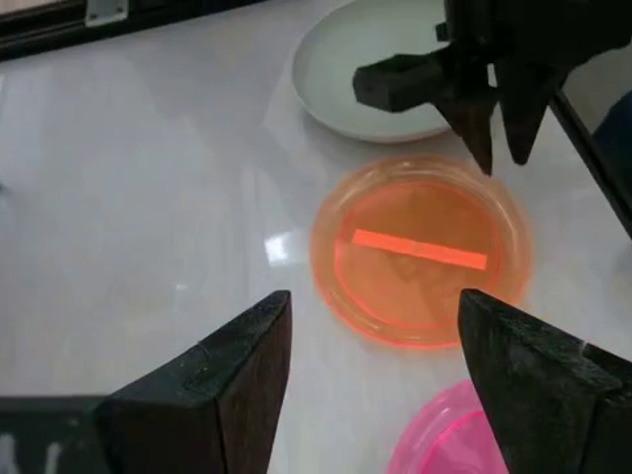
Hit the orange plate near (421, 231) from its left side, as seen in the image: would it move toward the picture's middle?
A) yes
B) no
B
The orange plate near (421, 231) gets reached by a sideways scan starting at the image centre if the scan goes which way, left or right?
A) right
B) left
A
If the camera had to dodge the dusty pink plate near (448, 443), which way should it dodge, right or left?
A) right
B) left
B
